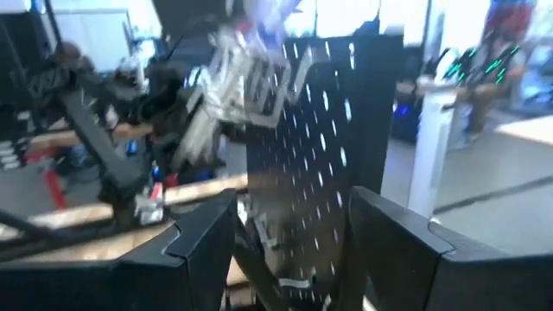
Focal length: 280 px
the black peg board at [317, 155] left/right of gripper: Right.
the black peg board along-axis offset from the gripper tips: 11.2 cm.
